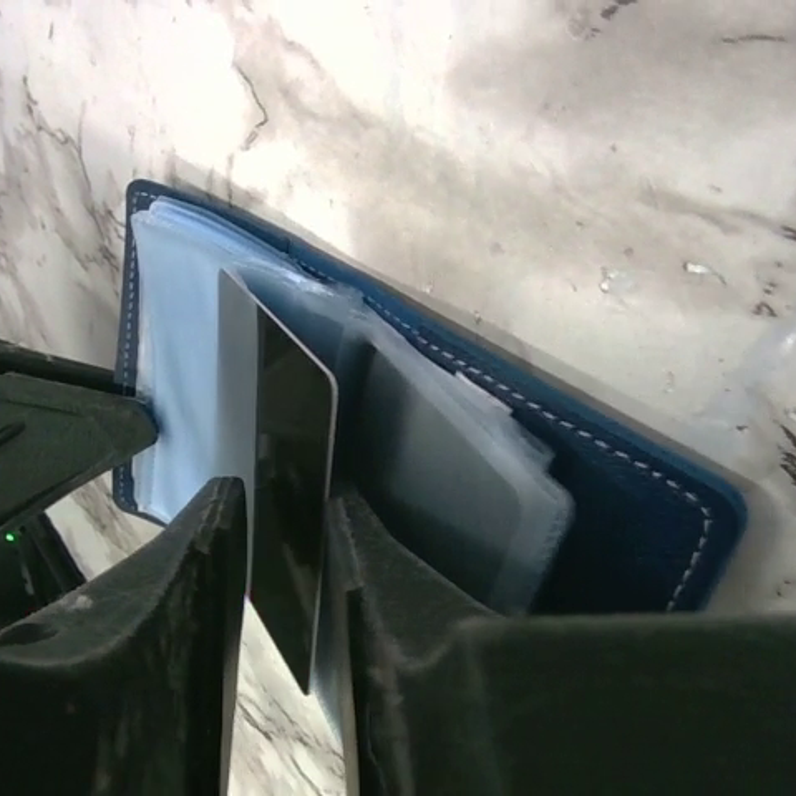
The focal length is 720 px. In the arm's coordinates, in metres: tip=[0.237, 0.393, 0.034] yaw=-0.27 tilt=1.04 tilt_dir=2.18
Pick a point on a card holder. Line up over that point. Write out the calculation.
Card holder: pixel (660, 513)
Where the gripper would land: (294, 490)
Gap right in the image ≈ 0.070 m
Gap up in the image ≈ 0.016 m, ignoring height (the point only appears below the landing spot because of the viewpoint)
Image right, in the arm's axes = (cos(yaw), sin(yaw)) = (cos(-0.27), sin(-0.27)) = (0.964, -0.267)
Image up, in the arm's axes = (-sin(yaw), cos(yaw)) = (0.267, 0.964)
Move = gap right × image right + gap up × image up = 0.070 × (0.964, -0.267) + 0.016 × (0.267, 0.964) = (0.072, -0.003) m
Target = tip + move = (0.237, 0.393) + (0.072, -0.003) = (0.309, 0.390) m
Distance to move = √(0.072² + (-0.003)²) = 0.072 m
Already lined up (within 0.02 m)? 0.072 ≥ 0.02, so no
